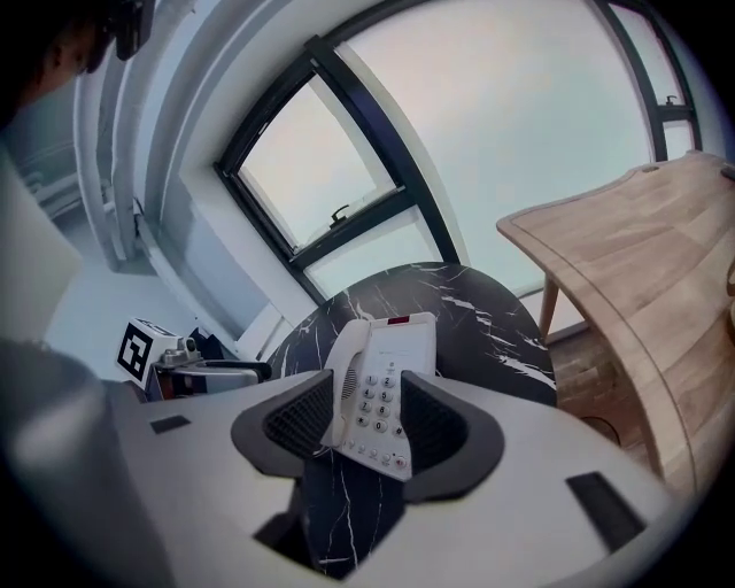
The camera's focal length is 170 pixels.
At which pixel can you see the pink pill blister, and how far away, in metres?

not in this picture

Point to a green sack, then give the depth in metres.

not in this picture

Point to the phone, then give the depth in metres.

(379, 392), 0.205 meters

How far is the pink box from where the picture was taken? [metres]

not in the image

